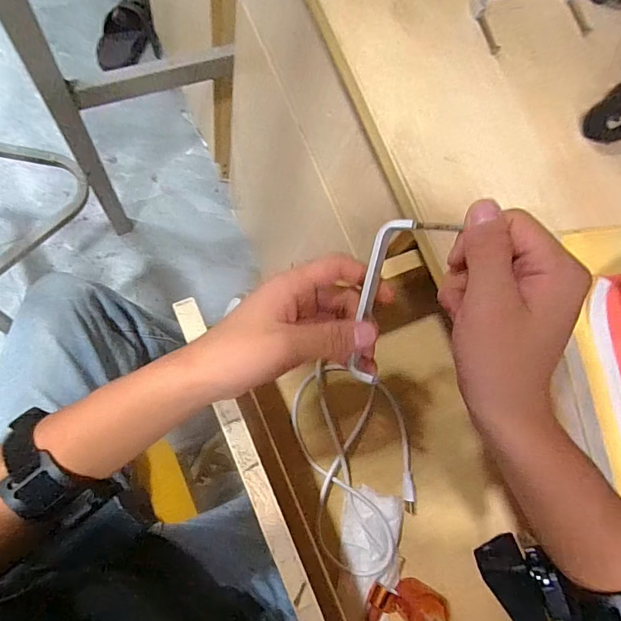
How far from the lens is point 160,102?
1.147 metres

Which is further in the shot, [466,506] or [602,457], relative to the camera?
[466,506]

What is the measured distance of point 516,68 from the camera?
392 mm

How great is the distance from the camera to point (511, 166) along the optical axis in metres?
0.369

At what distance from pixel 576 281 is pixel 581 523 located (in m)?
0.132

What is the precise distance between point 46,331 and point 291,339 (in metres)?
0.410

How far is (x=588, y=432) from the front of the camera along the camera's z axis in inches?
12.03

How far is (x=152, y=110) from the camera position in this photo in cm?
113.6

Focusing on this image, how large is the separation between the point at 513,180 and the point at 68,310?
0.514m

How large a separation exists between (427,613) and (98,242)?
1001 mm

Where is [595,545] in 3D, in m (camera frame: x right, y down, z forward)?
(0.158, 0.131, 0.233)

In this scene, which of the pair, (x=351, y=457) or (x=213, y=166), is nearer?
(x=351, y=457)

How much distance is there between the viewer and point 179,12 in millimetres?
859

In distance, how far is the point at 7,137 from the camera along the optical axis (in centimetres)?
100.3

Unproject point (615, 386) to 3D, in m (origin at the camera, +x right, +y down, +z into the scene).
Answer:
(0.210, 0.054, 0.304)

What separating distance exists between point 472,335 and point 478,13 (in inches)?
12.38

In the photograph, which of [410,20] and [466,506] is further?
[466,506]

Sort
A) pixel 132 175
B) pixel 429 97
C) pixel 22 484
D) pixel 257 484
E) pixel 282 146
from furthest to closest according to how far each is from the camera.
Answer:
pixel 132 175 → pixel 282 146 → pixel 429 97 → pixel 257 484 → pixel 22 484

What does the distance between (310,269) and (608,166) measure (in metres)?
0.286

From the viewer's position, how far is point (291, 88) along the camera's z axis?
0.517m

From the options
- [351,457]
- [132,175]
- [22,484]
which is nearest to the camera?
[22,484]

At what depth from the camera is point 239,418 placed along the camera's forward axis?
29.8cm

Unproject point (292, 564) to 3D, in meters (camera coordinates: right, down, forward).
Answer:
(-0.013, 0.181, 0.281)
